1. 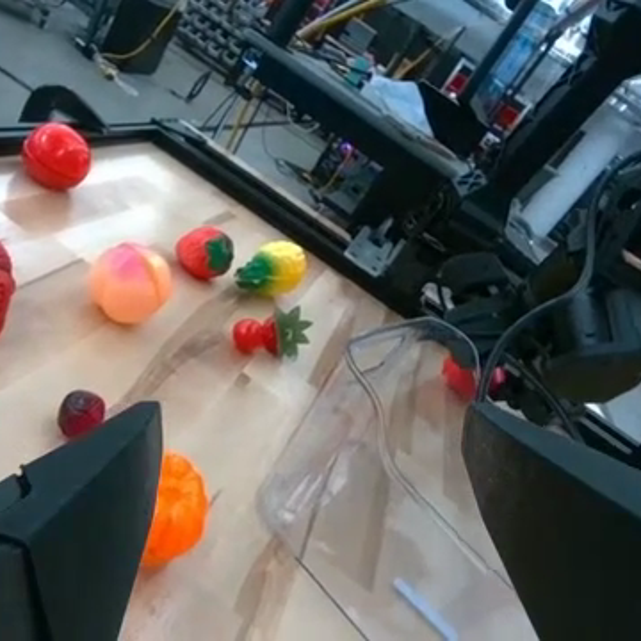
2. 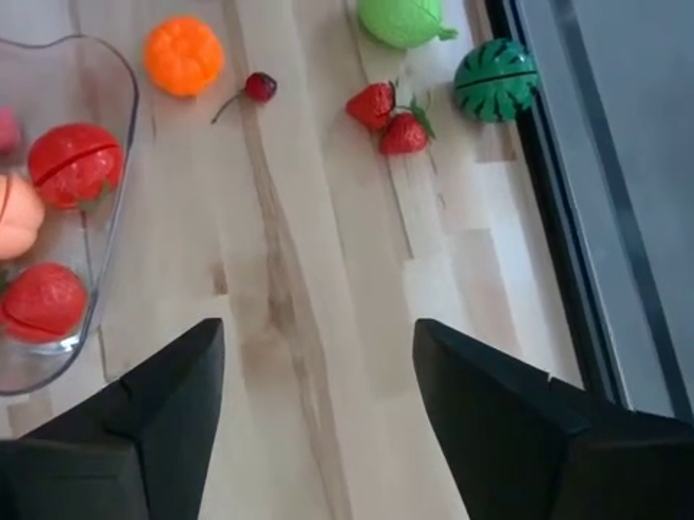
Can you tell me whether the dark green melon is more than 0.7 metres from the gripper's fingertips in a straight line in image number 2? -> No.
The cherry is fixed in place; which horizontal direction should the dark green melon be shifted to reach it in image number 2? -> left
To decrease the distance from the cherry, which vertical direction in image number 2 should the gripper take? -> up
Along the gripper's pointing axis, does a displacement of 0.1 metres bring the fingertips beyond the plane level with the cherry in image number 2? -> No.
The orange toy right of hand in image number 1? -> No.
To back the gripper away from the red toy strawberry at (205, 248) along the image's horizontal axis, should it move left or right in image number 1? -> right
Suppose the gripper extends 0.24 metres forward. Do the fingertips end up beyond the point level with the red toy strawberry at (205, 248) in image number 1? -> No.
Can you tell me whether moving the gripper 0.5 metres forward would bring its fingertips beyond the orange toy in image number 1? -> Yes.
